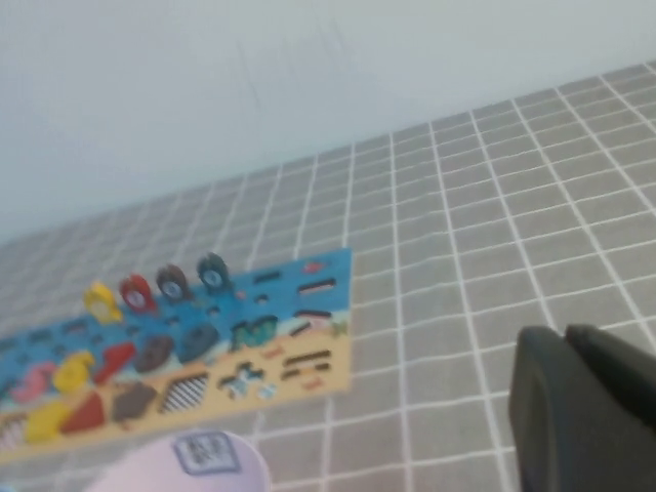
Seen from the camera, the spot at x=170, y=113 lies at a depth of 81 cm.
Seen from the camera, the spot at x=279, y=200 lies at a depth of 72 cm.
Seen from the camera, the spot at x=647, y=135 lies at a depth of 55 cm.
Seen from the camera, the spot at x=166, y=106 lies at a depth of 81 cm.
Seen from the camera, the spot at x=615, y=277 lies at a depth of 40 cm.
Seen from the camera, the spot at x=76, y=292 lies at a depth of 69 cm.
